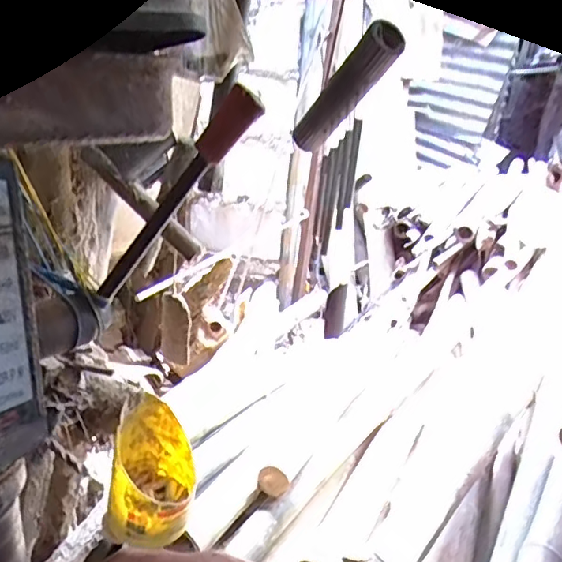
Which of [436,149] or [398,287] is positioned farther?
[436,149]

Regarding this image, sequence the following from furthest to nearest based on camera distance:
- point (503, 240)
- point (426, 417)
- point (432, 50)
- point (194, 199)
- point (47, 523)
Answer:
1. point (432, 50)
2. point (194, 199)
3. point (503, 240)
4. point (426, 417)
5. point (47, 523)

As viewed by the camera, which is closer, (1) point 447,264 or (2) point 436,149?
(1) point 447,264

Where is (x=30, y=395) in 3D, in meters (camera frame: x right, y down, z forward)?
(-0.091, 0.042, 0.196)

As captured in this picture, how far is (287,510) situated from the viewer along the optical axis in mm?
797

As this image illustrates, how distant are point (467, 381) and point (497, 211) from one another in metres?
0.993

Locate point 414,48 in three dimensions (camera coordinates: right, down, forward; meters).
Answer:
(0.647, -1.131, 2.629)

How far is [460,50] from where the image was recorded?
254.0 cm

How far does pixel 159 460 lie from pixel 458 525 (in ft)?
1.397

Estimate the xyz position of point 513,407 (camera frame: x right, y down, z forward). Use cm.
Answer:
(42.4, 23.1, 98.6)

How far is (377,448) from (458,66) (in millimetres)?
2186

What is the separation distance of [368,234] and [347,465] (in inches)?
51.22

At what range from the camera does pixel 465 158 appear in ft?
9.022

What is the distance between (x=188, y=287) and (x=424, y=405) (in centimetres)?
61.2

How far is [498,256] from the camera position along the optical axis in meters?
1.798

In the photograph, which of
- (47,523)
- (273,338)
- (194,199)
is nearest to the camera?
(47,523)

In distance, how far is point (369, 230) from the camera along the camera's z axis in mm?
2111

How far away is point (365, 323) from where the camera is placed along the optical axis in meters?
1.858

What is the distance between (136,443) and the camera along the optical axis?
2.084ft

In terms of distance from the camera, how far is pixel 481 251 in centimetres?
191.4

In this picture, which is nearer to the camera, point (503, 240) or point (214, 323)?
point (214, 323)

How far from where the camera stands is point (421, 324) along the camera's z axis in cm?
192.4

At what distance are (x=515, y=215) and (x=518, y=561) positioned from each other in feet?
4.975
